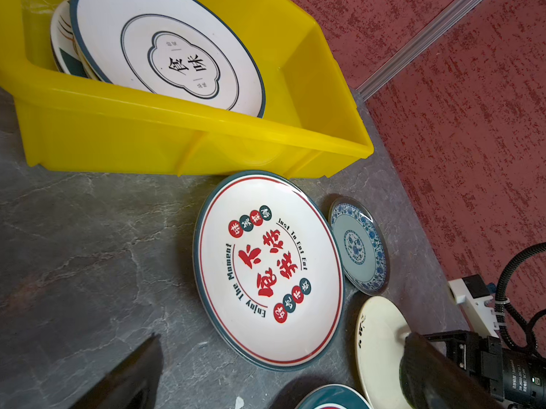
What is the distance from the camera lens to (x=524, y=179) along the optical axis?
0.537 metres

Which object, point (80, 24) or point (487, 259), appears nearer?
point (80, 24)

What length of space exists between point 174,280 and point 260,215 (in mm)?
117

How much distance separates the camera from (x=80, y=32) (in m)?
0.200

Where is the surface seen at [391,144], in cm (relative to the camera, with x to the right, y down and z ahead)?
(36.7, -17.4, 74.9)

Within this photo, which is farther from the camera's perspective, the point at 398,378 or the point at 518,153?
the point at 518,153

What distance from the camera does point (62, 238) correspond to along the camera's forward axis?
18.2 cm

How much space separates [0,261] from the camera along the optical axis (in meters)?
0.160

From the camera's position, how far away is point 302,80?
0.427m

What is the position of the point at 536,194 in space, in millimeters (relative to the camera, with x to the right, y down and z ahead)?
(590, -21, 524)

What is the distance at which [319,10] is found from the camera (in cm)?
49.3

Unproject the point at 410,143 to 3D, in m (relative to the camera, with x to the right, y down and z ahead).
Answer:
(0.406, -0.168, 0.710)

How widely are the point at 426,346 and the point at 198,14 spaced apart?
14.23 inches

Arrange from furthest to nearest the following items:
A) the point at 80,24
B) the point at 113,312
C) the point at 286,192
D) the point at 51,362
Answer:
the point at 286,192, the point at 80,24, the point at 113,312, the point at 51,362

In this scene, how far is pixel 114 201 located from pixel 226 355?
0.156 meters

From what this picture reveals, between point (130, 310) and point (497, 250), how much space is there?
76.6 cm

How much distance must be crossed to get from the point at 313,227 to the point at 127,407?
0.276m

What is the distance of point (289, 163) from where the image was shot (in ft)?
0.997

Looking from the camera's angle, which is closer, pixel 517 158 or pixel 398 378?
pixel 398 378

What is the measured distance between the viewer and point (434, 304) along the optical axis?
50.0cm

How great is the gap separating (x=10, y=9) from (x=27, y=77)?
37 mm

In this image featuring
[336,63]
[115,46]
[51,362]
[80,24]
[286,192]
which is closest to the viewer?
[51,362]

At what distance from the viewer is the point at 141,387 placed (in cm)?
8.3
